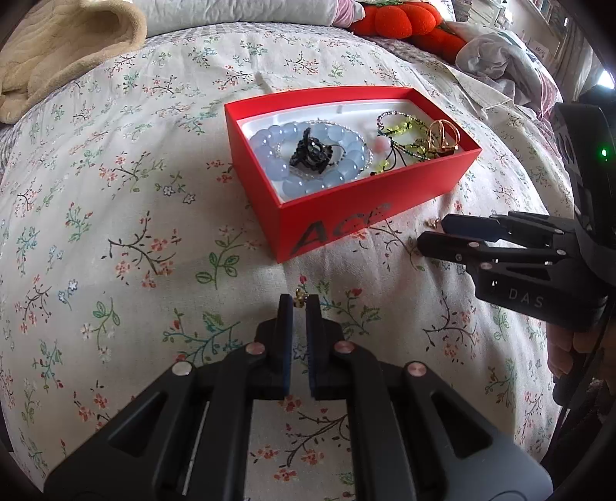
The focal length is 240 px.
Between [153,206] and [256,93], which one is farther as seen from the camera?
[256,93]

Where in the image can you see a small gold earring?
(298, 298)

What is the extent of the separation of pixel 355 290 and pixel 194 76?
1.162 feet

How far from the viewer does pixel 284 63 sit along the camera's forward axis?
0.965 ft

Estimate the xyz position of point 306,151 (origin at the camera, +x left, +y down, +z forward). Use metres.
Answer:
(-0.005, -0.051, 0.125)

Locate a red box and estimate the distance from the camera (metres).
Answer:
[369, 215], 0.142 metres

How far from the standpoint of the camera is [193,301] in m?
0.124

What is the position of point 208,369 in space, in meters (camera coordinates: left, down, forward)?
(0.031, 0.044, 0.071)

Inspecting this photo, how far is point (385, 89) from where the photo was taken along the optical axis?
16.6 cm

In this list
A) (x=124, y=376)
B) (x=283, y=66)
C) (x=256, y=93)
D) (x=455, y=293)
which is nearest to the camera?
(x=124, y=376)

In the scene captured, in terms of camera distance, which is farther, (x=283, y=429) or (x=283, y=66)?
(x=283, y=66)

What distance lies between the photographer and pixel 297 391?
0.109m

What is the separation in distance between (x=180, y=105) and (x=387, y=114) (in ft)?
0.794

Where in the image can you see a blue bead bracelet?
(308, 153)

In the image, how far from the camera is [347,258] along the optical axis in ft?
0.477

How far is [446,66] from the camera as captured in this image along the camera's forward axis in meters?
0.345

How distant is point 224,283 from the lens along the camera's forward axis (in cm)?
13.3

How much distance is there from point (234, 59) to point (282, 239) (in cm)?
33.3

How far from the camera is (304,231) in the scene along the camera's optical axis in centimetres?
12.0
